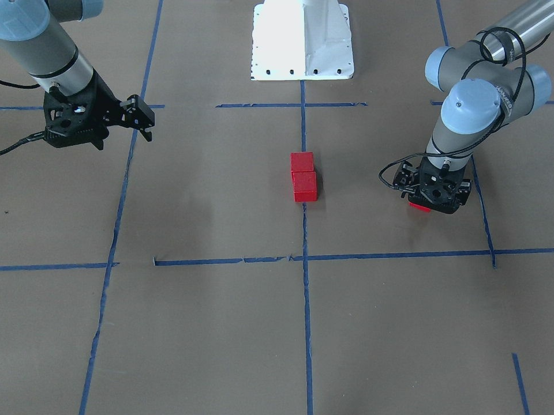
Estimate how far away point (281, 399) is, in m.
0.727
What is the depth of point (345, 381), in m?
0.743
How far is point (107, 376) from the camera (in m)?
0.729
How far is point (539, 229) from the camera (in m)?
0.884
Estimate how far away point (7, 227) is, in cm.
83.8
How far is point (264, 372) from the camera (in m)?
0.742
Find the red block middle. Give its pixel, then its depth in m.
(305, 184), 0.848 m
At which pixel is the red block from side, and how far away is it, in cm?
(300, 161), 87.2 cm
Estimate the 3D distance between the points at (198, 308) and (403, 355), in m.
0.408
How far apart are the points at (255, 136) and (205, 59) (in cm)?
27.8
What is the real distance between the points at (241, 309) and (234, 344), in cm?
6.5
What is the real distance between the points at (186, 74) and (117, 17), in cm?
28.9
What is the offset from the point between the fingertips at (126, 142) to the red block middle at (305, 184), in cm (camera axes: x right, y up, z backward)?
33.4, -7.5, -9.3
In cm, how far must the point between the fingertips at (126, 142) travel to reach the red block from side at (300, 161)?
34.2
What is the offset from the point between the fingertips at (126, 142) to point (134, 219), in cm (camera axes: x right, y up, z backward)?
-3.2, -14.9, -9.8
